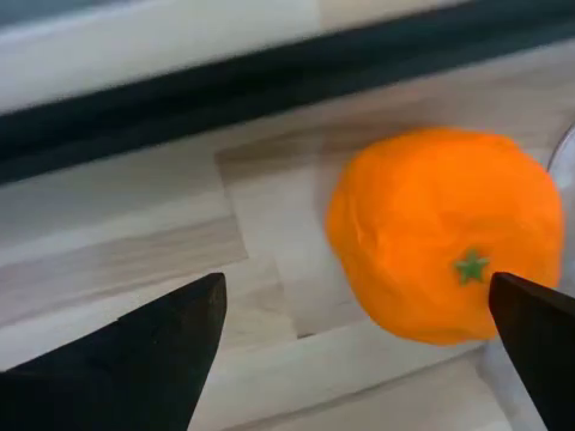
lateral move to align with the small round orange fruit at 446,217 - Right: 2.5 cm.
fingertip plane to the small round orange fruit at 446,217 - 0.9 cm.
